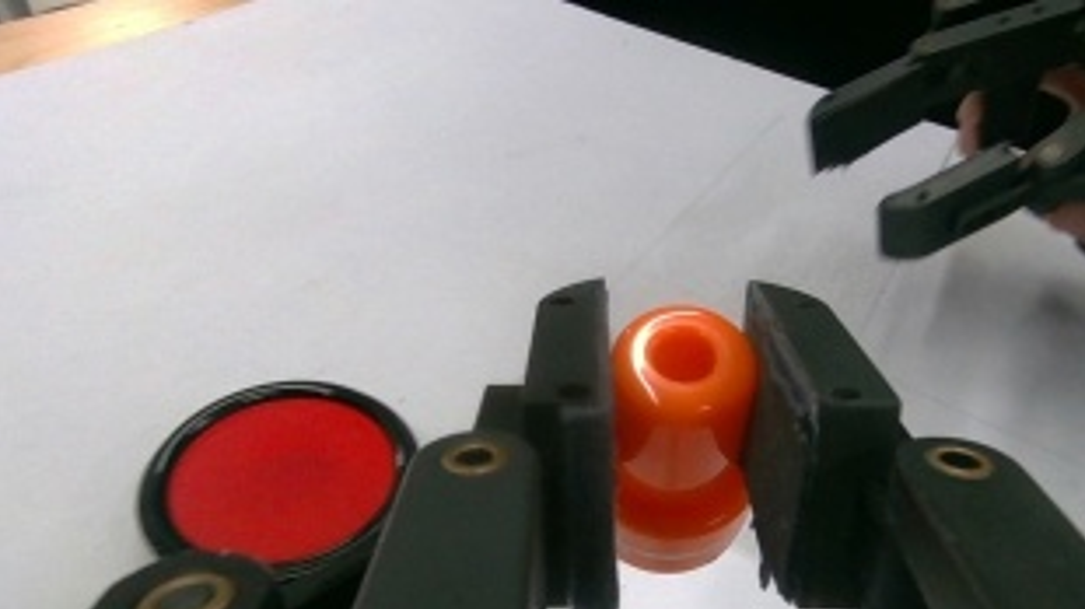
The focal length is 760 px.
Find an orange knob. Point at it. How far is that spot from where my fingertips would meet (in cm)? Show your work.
Where the fingertips would meet: at (656, 387), depth: about 10.8 cm
Orange knob: at (680, 351), depth: about 10.4 cm
Forward = object depth - fingertip depth = 10.4 - 10.8 = -0.4 cm
Right of the fingertips: about 0.3 cm
Down from the fingertips: about -0.5 cm
Straight-line distance = sqrt(forward^2 + right^2 + down^2) = sqrt((-0.4)^2 + 0.3^2 + (-0.5)^2) = 0.7 cm
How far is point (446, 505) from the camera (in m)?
0.07
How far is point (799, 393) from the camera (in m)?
0.09
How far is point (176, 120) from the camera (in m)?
0.33
